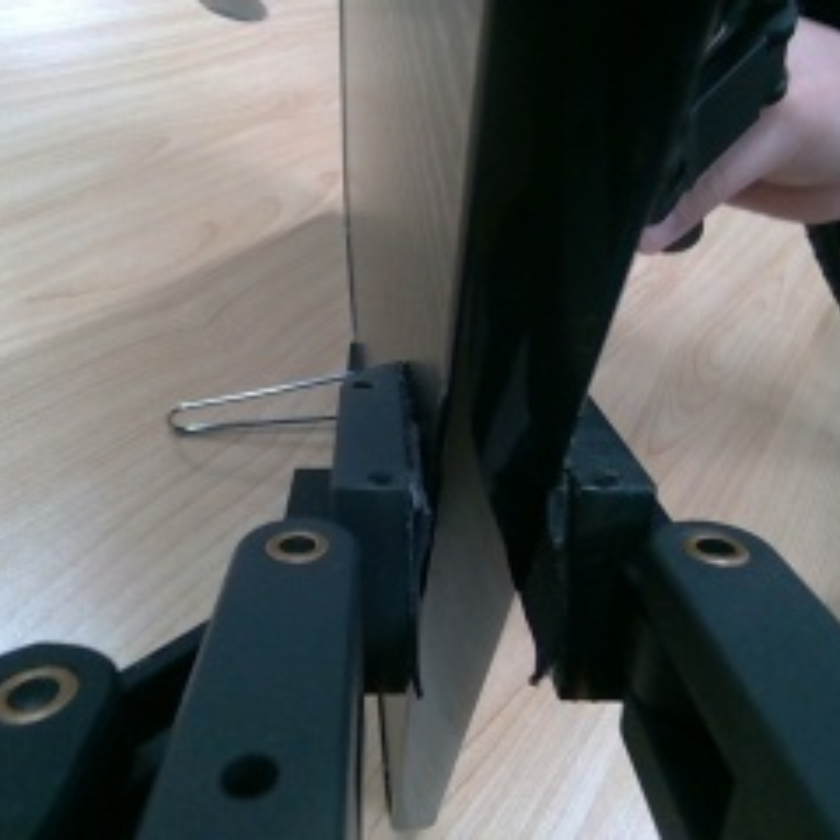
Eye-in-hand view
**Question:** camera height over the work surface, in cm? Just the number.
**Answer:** 23.4

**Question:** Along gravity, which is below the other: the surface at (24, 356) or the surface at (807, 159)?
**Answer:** surface at (24, 356)

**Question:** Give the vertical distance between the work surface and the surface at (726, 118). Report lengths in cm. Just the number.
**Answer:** 16.2

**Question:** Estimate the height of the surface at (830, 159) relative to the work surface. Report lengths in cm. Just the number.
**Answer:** 15.1

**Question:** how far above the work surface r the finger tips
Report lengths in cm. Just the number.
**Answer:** 15.4

